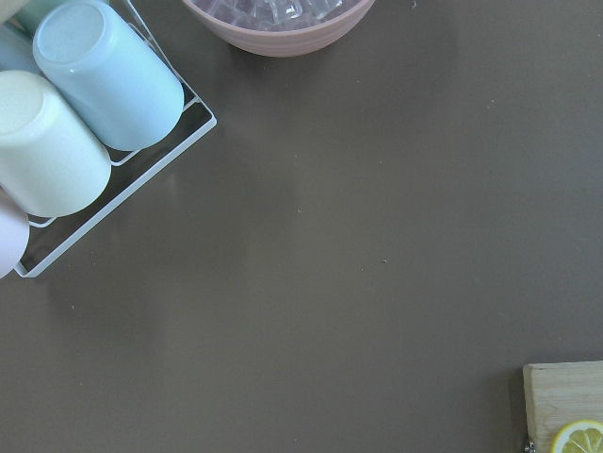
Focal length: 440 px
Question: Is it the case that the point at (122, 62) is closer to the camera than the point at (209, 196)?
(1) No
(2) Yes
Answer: 2

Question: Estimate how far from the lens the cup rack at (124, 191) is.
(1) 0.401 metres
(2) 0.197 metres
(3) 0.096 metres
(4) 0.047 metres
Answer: 1

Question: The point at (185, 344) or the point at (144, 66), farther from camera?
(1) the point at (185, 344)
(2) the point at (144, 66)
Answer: 1

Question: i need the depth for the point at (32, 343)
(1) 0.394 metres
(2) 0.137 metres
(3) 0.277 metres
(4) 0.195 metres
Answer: 1

